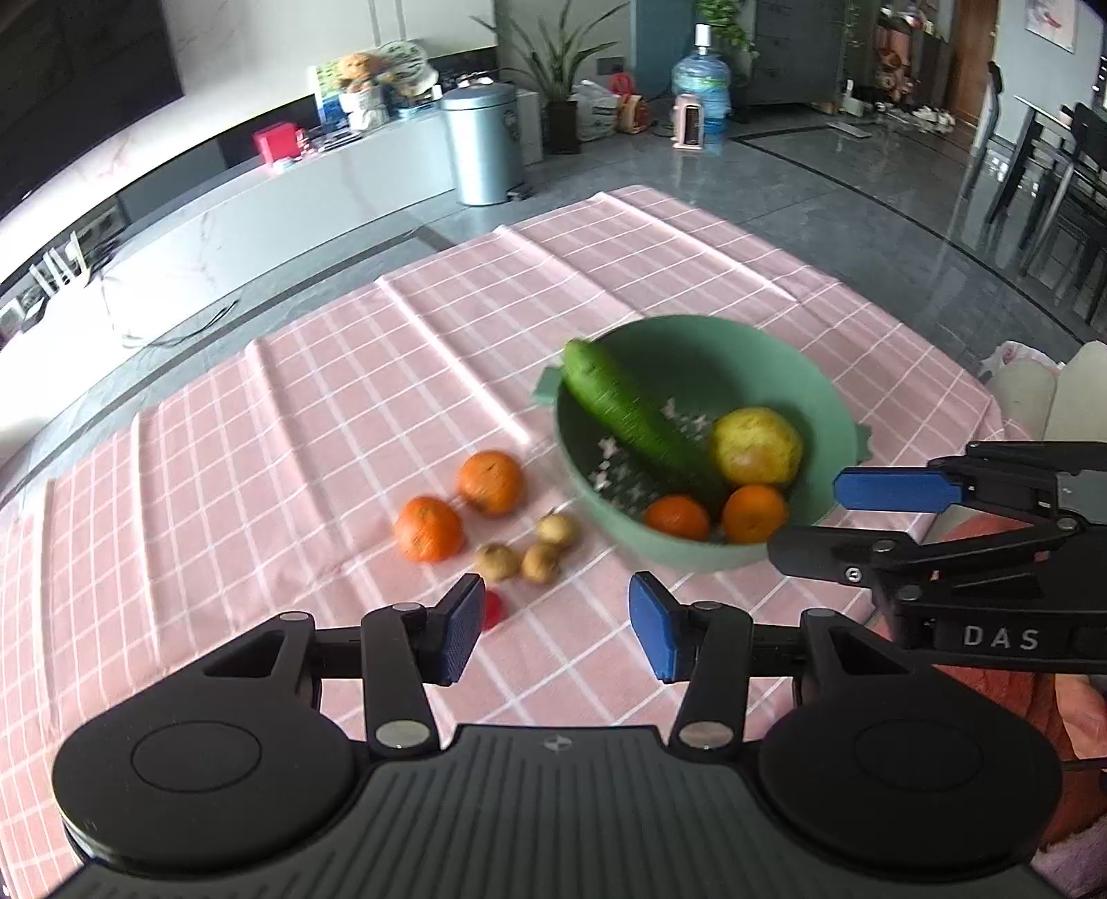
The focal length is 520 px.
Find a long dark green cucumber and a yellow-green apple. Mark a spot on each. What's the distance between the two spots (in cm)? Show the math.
Long dark green cucumber: at (634, 412), depth ≈ 30.9 cm
Yellow-green apple: at (758, 447), depth ≈ 31.6 cm
Gap in the image plane ≈ 8.6 cm
Depth gap = 31.6 - 30.9 = 0.7 cm
Distance = sqrt(gap in the image plane^2 + depth gap^2) = sqrt(8.6^2 + 0.7^2) = 8.6 cm
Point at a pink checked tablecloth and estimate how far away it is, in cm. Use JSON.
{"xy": [312, 415], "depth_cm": 43.2}
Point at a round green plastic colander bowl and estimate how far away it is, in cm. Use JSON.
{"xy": [796, 388], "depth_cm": 34.5}
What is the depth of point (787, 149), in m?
1.957
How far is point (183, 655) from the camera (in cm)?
29.1
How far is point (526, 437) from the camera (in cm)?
39.6
